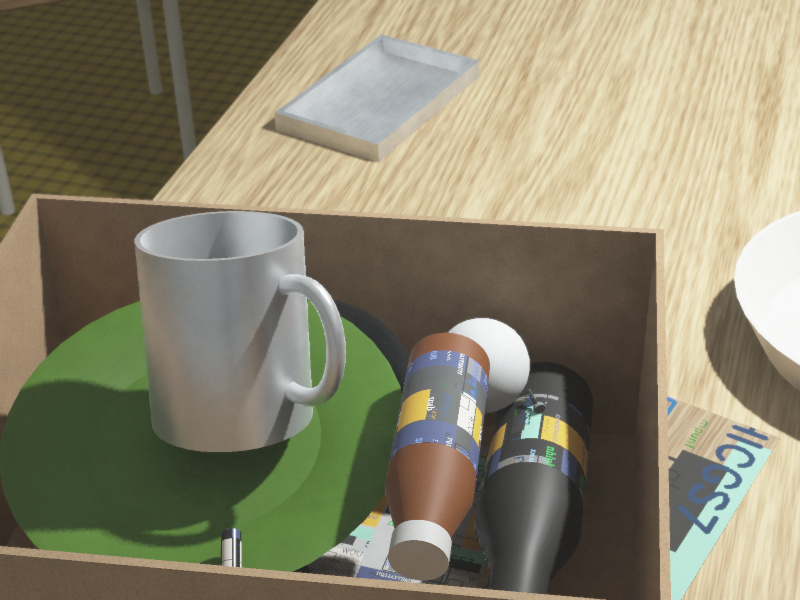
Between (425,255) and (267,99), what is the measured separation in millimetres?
509

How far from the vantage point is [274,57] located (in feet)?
4.631

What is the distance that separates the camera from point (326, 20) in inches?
58.08

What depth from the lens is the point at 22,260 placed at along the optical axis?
88.2cm

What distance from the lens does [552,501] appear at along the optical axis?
2.535 ft

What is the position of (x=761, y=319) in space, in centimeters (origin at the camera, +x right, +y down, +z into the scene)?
(26.7, 1.4, 104.0)

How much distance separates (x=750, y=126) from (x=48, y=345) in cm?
67.9

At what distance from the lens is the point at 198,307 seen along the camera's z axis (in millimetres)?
717

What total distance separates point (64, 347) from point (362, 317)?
0.585ft

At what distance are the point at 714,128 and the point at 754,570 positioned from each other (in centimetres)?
53.4

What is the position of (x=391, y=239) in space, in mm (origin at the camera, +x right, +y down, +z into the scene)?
(-5, -38, 880)

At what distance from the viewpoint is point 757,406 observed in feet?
3.211

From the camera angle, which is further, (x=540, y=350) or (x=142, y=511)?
(x=540, y=350)

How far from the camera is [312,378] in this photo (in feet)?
2.711

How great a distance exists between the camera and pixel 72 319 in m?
0.956

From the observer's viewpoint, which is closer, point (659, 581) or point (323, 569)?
point (659, 581)

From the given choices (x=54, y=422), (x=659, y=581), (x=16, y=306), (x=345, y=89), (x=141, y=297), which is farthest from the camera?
(x=345, y=89)
